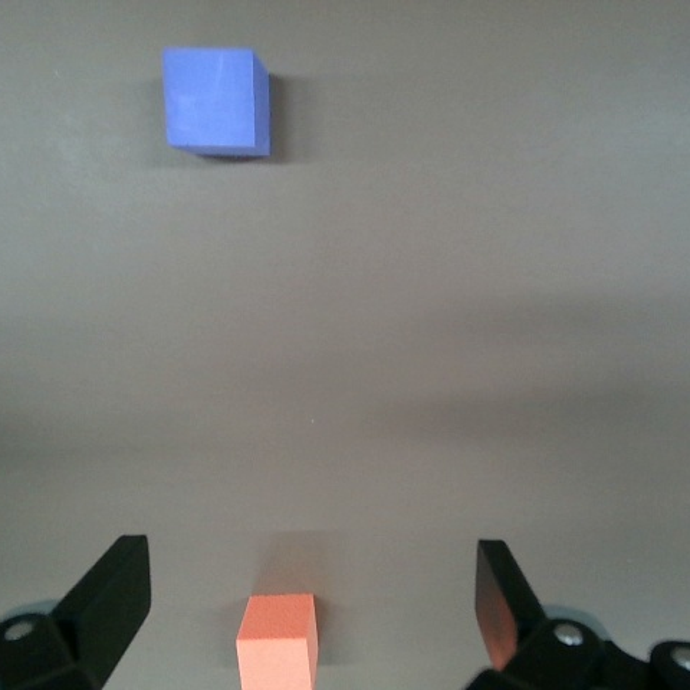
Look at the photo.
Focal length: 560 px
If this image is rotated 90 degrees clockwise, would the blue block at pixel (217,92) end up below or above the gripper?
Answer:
above
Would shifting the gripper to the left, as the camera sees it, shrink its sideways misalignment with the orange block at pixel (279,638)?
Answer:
yes
